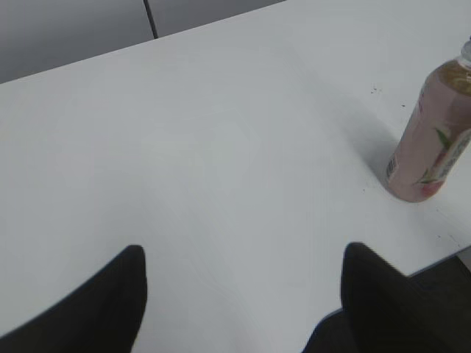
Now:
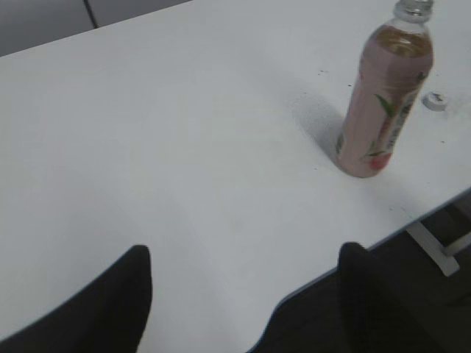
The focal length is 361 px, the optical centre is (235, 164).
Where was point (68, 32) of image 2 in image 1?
[131, 40]
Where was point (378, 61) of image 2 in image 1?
[440, 97]
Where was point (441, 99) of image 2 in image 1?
out of view
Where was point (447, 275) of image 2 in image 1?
out of view
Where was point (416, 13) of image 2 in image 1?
out of view
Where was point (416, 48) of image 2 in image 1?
out of view
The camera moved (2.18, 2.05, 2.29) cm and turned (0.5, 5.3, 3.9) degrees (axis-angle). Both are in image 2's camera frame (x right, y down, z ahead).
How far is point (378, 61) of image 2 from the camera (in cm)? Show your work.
Match in image 1: (440, 97)
Lens distortion: small
Corrected for the turn = (440, 97) rotated by (-0.5, -5.3, -3.9) degrees = (393, 91)
Parallax in y = 91 - 61 = 30 px
Pixels from centre = 91 - 164 = -73 px
Depth = (focal length * move down - pixels from centre * move ahead) / parallax = (361 * 2.05 - (-73) * 2.29) / 30 = (740.05 - (-167.17)) / 30 = 907.22 / 30 = 30.2 cm
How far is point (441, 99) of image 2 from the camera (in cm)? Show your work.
Match in image 1: out of view, so can't triangulate
Depth ~ 51.8 cm
